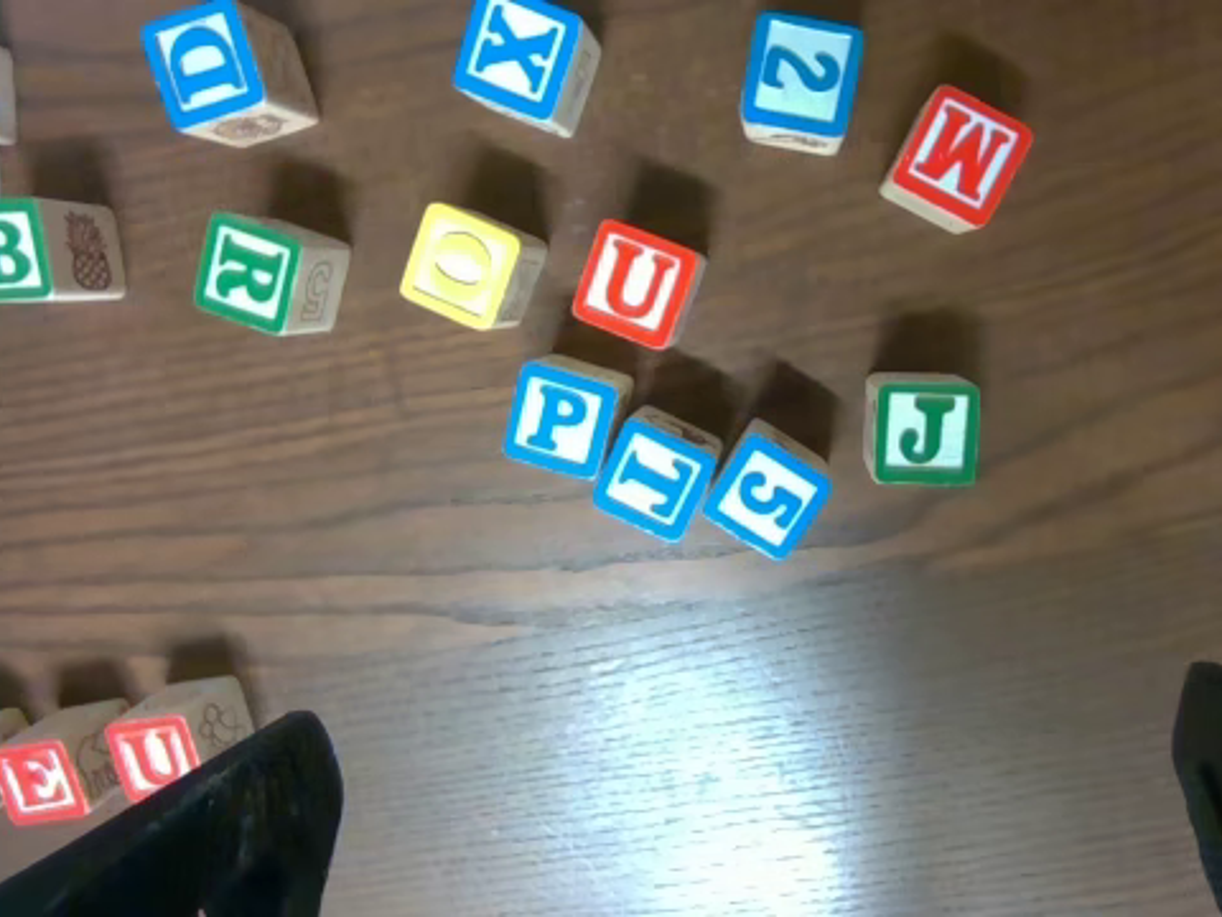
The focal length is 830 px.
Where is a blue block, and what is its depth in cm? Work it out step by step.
Location: (772, 487)
Edge pixels: (742, 538), (796, 449)
Size in pixels = sqrt((796 - 742)^2 + (538 - 449)^2) = 104 px
Real size ≈ 3.2 cm
Depth = focal length * real size / size in pixels = 830 * 3.2 / 104 = 25.5 cm
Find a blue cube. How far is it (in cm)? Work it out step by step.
Location: (800, 87)
Edge pixels: (749, 74), (854, 94)
Size in pixels = sqrt((854 - 749)^2 + (94 - 74)^2) = 107 px
Real size ≈ 3.0 cm
Depth = focal length * real size / size in pixels = 830 * 3.0 / 107 = 23.3 cm
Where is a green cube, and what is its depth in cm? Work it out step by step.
Location: (920, 403)
Edge pixels: (866, 430), (978, 430)
Size in pixels = 978 - 866 = 112 px
Real size ≈ 3.3 cm
Depth = focal length * real size / size in pixels = 830 * 3.3 / 112 = 24.5 cm
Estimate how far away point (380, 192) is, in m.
0.27
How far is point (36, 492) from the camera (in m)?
0.30
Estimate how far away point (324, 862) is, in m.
0.09
